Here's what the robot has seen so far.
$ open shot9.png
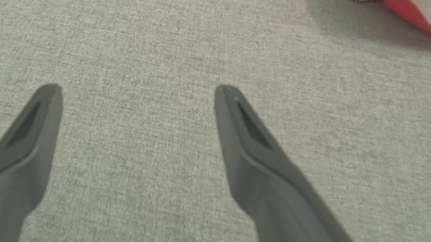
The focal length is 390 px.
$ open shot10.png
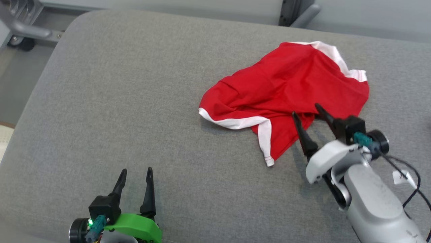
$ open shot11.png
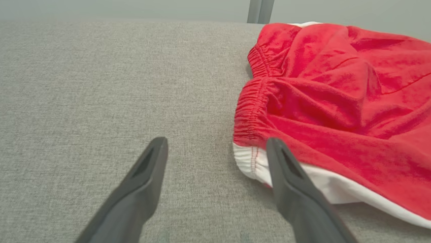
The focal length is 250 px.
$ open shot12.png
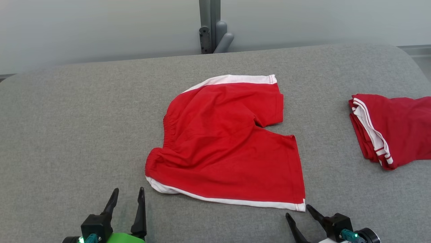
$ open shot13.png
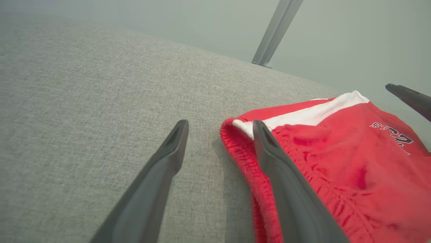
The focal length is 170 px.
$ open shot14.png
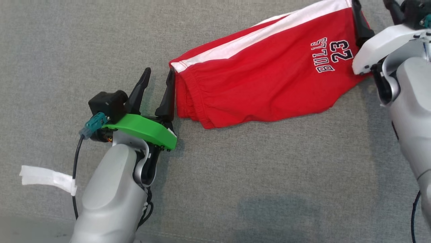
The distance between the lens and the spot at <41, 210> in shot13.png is 8.0 cm.
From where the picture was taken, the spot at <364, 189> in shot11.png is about 14.4 cm away.
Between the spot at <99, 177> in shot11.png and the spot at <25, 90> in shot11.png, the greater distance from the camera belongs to the spot at <25, 90> in shot11.png.
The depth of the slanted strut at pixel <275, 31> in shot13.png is 50.3 cm.
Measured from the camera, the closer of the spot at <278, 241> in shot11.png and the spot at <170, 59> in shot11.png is the spot at <278, 241> in shot11.png.
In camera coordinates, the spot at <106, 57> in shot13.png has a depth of 17.4 cm.
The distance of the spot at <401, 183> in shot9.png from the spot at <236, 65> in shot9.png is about 8.2 cm.
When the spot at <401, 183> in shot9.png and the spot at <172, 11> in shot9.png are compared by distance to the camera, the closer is the spot at <401, 183> in shot9.png.
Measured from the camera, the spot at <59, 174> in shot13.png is 9.3 cm away.
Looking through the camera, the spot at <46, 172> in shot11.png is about 15.2 cm away.
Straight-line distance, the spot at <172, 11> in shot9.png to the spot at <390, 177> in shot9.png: 12.5 cm.
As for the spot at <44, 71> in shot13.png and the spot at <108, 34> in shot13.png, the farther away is the spot at <108, 34> in shot13.png.
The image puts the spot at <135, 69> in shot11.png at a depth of 24.3 cm.
